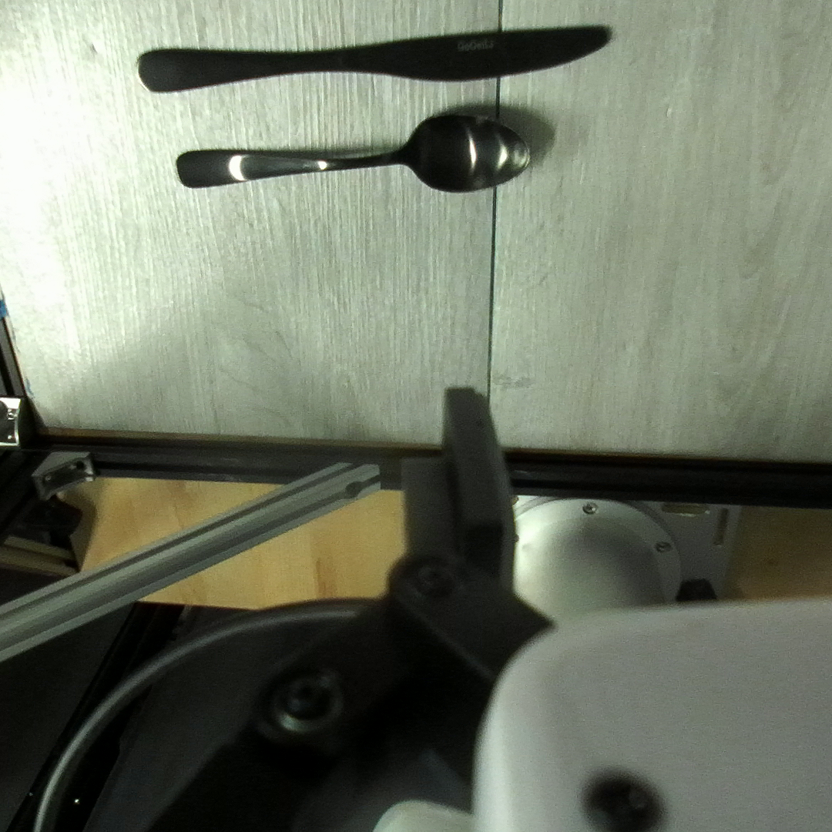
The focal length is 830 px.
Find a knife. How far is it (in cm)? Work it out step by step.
Pixel: (474, 56)
Opposite edges: (139, 74), (597, 49)
Size in the image = sqrt((597 - 139)^2 + (74 - 49)^2) = 459 px
Physical size ≈ 23.7 cm
Distance = focal length * physical size / size in the image = 830 * 23.7 / 459 = 42.9 cm
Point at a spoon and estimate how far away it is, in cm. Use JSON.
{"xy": [464, 151], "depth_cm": 42.3}
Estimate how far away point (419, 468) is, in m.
0.138
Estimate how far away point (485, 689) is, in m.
0.091
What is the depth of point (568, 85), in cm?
41.8
